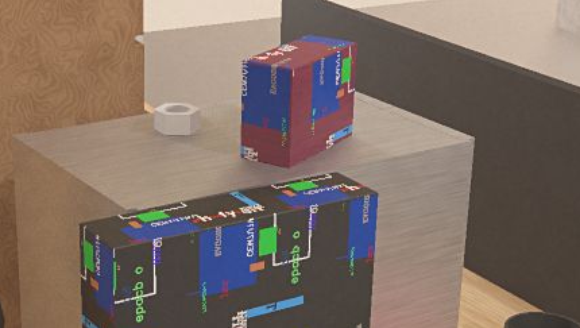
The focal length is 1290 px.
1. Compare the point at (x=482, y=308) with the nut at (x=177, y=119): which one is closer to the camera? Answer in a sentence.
The nut at (x=177, y=119) is nearer.
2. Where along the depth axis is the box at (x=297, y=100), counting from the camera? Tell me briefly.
Approximately 943 mm.
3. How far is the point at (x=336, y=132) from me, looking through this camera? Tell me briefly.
Roughly 1009 mm.
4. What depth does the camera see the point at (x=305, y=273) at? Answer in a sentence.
The camera is 859 mm from the point at (x=305, y=273).
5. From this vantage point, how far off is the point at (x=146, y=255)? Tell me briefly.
Roughly 782 mm.
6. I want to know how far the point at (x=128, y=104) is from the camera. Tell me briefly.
Estimated at 1179 mm.
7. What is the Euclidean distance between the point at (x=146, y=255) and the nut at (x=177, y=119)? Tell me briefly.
Roughly 252 mm in a straight line.
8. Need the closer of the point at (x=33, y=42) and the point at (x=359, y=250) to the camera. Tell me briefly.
Should be the point at (x=359, y=250).
